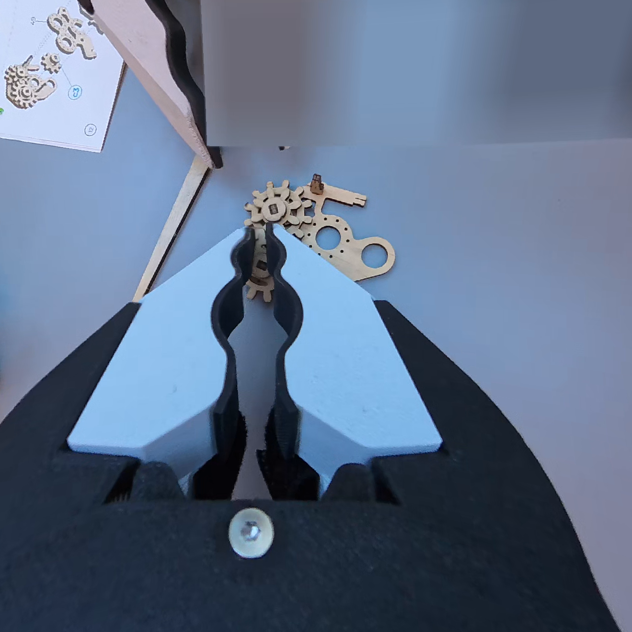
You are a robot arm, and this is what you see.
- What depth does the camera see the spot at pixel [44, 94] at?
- 16.8 cm
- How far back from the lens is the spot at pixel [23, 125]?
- 16.9 cm
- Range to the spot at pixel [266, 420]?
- 16.2 cm
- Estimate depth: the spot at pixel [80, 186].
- 16.7 cm
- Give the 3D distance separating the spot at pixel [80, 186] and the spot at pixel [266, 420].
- 14.0 cm
